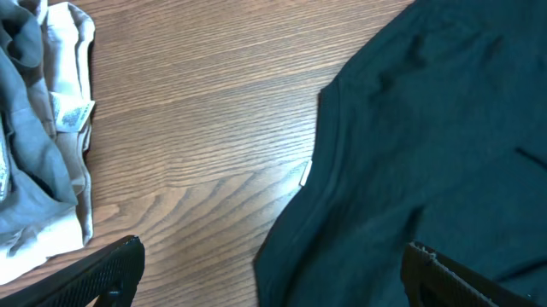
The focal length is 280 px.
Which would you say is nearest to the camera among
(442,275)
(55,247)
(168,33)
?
(442,275)

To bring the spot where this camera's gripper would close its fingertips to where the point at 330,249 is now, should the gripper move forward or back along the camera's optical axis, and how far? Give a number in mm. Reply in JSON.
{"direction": "forward", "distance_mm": 154}

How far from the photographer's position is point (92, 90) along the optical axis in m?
0.284

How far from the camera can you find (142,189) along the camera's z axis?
0.262m

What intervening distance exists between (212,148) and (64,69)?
0.162m

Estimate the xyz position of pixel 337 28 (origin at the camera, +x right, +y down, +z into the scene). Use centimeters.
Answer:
(6.8, -13.6, 29.9)

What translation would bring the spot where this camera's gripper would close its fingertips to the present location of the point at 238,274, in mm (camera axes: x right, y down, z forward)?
(-31, 73, 151)

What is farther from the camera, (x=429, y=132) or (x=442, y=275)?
(x=429, y=132)

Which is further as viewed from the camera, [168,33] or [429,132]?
[168,33]

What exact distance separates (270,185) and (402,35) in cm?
21.4

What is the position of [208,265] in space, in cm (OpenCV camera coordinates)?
(-5.9, 10.0, 24.7)

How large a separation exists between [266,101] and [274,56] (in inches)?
2.04

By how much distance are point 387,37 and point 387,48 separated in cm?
1.3

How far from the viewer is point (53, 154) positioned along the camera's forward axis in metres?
0.203

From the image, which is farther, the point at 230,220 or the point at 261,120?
the point at 261,120

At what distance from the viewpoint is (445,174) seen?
0.264 meters

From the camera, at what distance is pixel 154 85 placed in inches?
11.24

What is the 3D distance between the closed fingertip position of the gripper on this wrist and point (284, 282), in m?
0.168

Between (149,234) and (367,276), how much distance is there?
199 mm

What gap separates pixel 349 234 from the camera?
252mm

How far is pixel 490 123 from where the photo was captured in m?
0.274

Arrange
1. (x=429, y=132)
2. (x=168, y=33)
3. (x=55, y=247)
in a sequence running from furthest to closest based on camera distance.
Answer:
(x=168, y=33), (x=429, y=132), (x=55, y=247)

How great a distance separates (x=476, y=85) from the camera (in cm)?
28.3

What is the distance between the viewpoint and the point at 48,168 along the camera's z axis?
0.199 m

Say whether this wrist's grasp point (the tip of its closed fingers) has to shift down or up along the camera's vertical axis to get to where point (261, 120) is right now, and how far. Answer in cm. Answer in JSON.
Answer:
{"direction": "up", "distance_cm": 6.7}

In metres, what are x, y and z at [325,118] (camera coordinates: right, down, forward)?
(0.050, -0.035, 0.275)

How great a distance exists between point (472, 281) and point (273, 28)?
0.956ft
